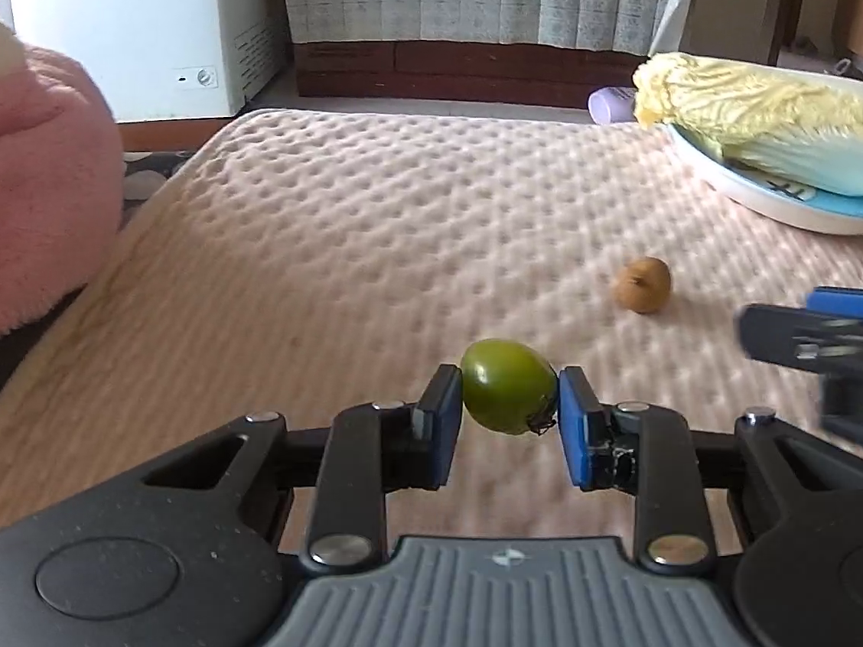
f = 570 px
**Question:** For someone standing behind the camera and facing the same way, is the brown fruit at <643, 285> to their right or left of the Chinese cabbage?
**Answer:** left

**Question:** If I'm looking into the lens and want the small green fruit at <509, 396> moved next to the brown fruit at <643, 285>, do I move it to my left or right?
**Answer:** left

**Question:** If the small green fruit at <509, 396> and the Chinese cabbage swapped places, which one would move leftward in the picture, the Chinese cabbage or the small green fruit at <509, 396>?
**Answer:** the Chinese cabbage

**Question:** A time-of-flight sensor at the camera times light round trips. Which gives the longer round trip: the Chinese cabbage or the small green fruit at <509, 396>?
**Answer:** the Chinese cabbage

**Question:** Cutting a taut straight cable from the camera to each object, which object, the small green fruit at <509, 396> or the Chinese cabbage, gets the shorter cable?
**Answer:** the small green fruit

